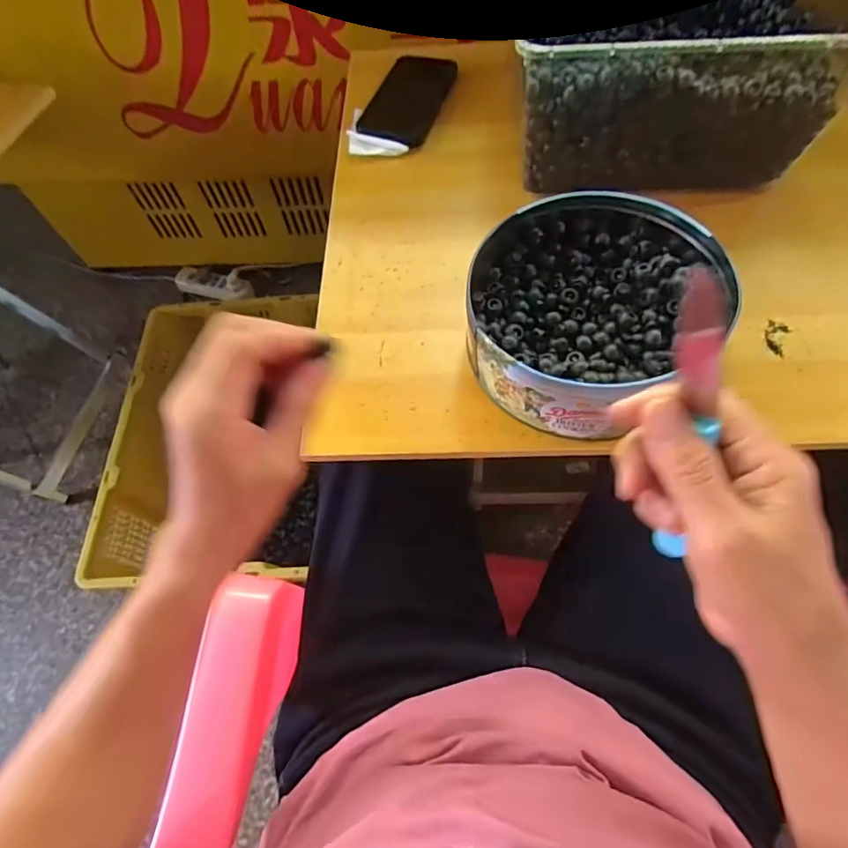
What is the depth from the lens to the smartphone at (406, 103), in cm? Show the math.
Edge pixels: (428, 57), (385, 139)
Physical size across the line of sight ≈ 11.2 cm
Size in pixels = √((428 − 385)² + (139 − 57)²) = 93 px
Focal length ≈ 500 px
Distance from the camera = focal length × physical size ÷ size in pixels = 500 × 11.2 ÷ 93 = 60.2 cm
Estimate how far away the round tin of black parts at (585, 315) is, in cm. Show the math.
Edge pixels: (465, 308), (739, 308)
Physical size across the line of sight ≈ 21.9 cm
Size in pixels = 739 − 465 = 274 px
Distance from the camera = focal length × physical size ÷ size in pixels = 500 × 21.9 ÷ 274 = 40.0 cm
